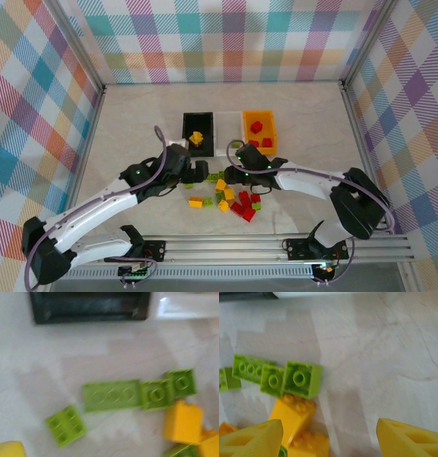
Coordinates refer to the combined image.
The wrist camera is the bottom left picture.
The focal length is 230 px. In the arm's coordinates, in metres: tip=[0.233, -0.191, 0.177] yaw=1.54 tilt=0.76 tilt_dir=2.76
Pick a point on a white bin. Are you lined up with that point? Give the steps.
White bin: pixel (197, 308)
Spot straight below the gripper: (91, 436)
Offset right in the image ≈ 0.114 m
Offset up in the image ≈ 0.144 m
Image right, in the arm's axes = (cos(yaw), sin(yaw)) = (cos(1.54), sin(1.54)) = (0.031, 1.000)
Image up, in the arm's axes = (-sin(yaw), cos(yaw)) = (-1.000, 0.031)
Move = offset right * image right + offset up * image up = 0.114 * (0.031, 1.000) + 0.144 * (-1.000, 0.031) = (-0.140, 0.118) m
New position = tip + move = (0.233, -0.191) + (-0.140, 0.118) = (0.093, -0.073) m
Length of the move = sqrt((-0.140)^2 + 0.118^2) = 0.183 m
Lined up (within 0.02 m)? 0.183 >= 0.02, so no
